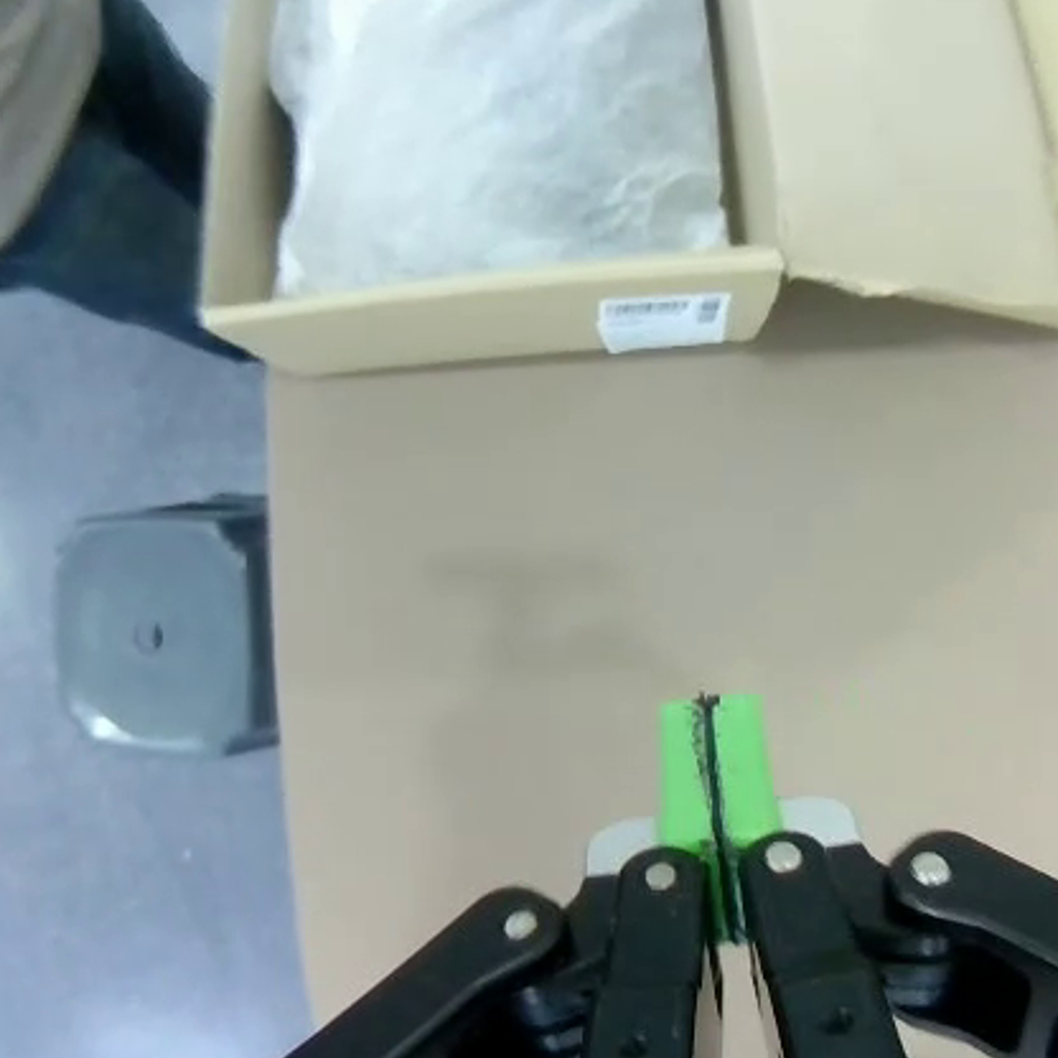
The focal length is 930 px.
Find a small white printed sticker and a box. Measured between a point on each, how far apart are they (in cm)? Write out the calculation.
Small white printed sticker: pixel (652, 321), depth ≈ 35.4 cm
Box: pixel (929, 143), depth ≈ 35.2 cm
Gap across the image ≈ 14.7 cm
Depth gap = 35.4 − 35.2 = 0.2 cm
Total distance = √(gap across the image² + depth gap²) = √(14.7² + 0.2²) = 14.7 cm
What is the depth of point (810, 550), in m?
0.420
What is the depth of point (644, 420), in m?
0.426
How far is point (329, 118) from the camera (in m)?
0.329
